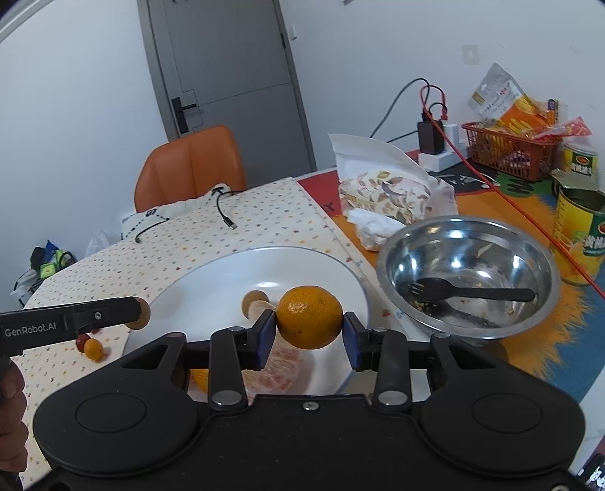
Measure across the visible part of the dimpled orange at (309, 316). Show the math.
Real size ≈ 3.0 cm
Edges: (309, 285), (309, 349)
Apparent size = 349 - 285 = 64 px
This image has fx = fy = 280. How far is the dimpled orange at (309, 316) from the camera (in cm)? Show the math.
Distance = focal length · real size / apparent size = 280 · 3.0 / 64 = 13.1 cm
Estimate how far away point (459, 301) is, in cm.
21.8
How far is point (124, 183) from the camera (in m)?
1.473
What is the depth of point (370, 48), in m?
0.827
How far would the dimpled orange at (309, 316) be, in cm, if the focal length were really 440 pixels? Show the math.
Distance = focal length · real size / apparent size = 440 · 3.0 / 64 = 20.6 cm
